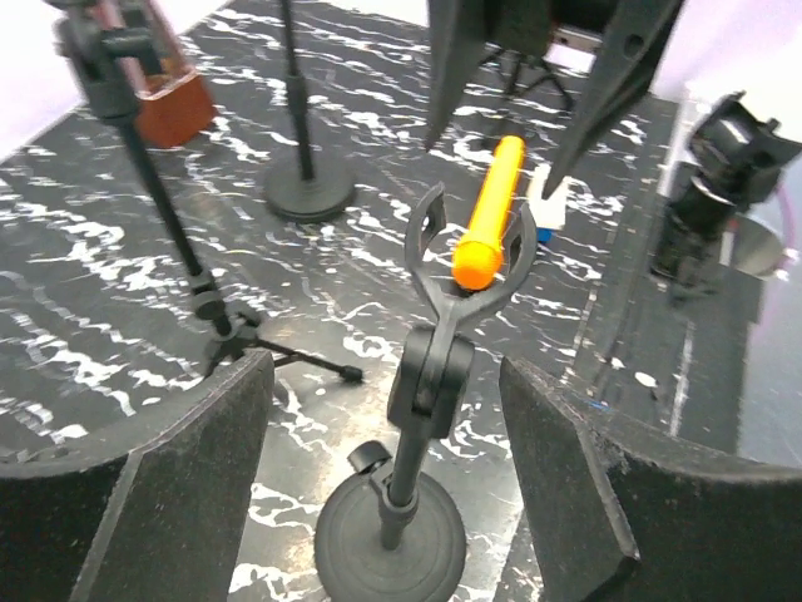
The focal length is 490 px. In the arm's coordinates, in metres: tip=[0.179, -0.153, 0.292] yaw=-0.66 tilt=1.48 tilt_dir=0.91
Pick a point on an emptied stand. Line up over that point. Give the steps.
Emptied stand: at (399, 552)
Spot straight below the gripper: (377, 486)
Error right in the image ~ 0.020 m
Error up in the image ~ -0.012 m
Image right, in the arm's axes = (cos(yaw), sin(yaw)) = (cos(-0.66), sin(-0.66)) = (0.790, -0.613)
Image up, in the arm's axes = (-sin(yaw), cos(yaw)) = (0.613, 0.790)
Move = error right * image right + error up * image up = 0.020 * (0.790, -0.613) + (-0.012) * (0.613, 0.790) = (0.008, -0.022) m
Target = tip + move = (0.179, -0.153) + (0.008, -0.022) = (0.187, -0.175) m
Distance to move = sqrt(0.008**2 + (-0.022)**2) = 0.023 m
Lined up to begin with (within 0.02 m)? 0.023 >= 0.02, so no
